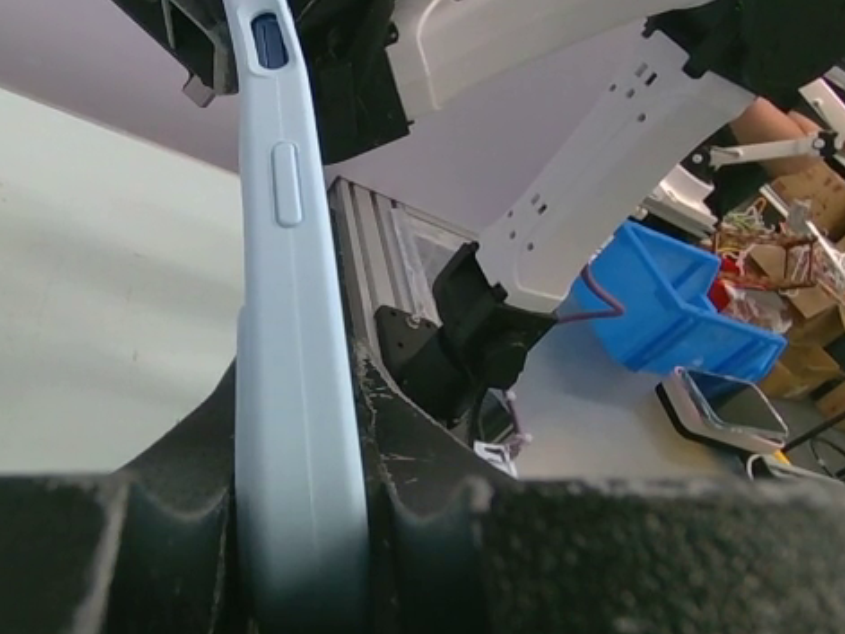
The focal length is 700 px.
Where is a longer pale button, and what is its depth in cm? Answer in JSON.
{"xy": [286, 157], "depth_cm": 10.7}
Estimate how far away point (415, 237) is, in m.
0.820
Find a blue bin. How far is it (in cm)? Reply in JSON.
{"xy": [661, 277], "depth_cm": 80.6}
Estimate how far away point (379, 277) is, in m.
0.727
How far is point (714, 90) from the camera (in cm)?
39.8
